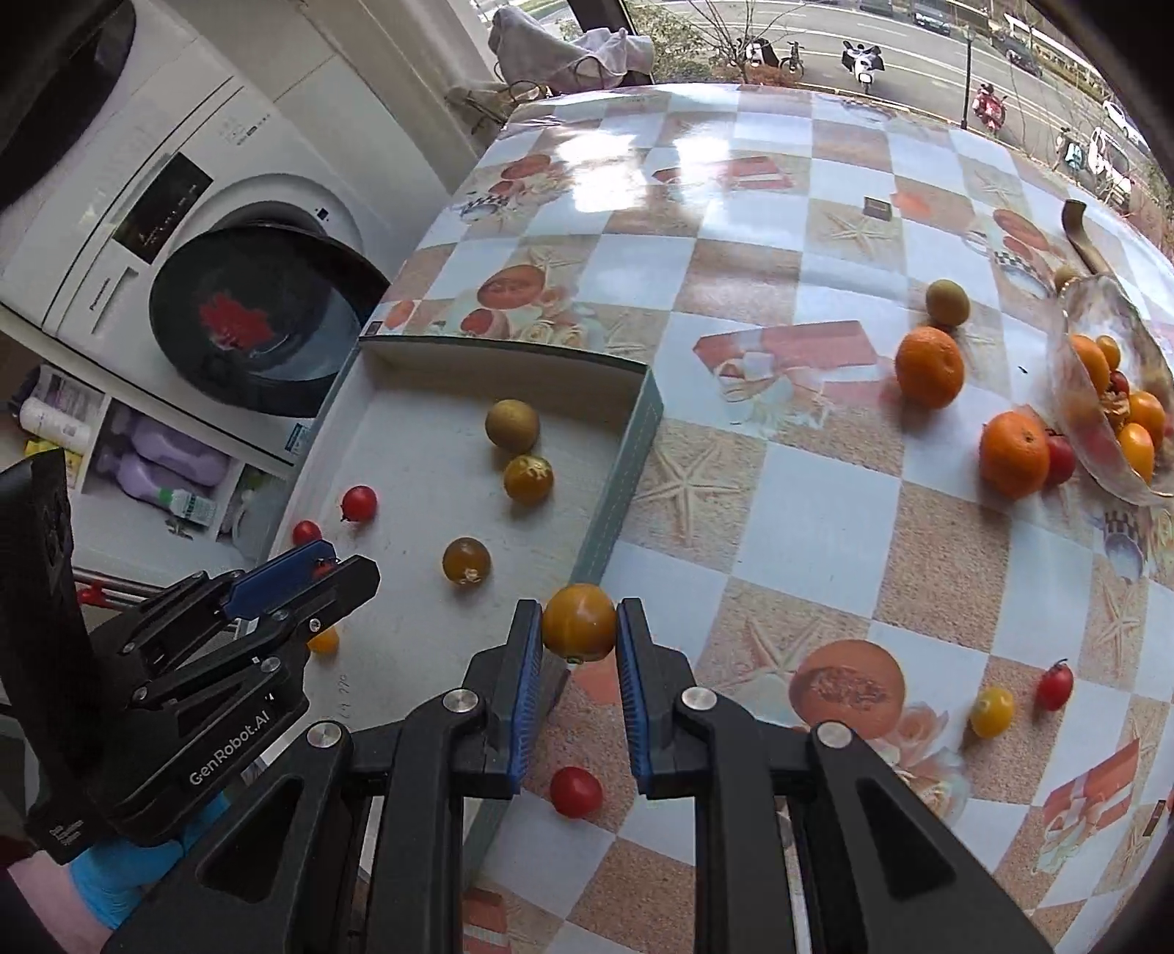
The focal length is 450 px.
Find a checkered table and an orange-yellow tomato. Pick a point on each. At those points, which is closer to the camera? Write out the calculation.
Checkered table: at (793, 514), depth ≈ 17.8 cm
Orange-yellow tomato: at (578, 621), depth ≈ 10.6 cm
Comparison: 10.6 < 17.8
Closer to the camera: orange-yellow tomato
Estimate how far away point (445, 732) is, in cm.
6.6
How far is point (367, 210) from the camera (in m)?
0.792
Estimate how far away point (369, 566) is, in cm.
16.6
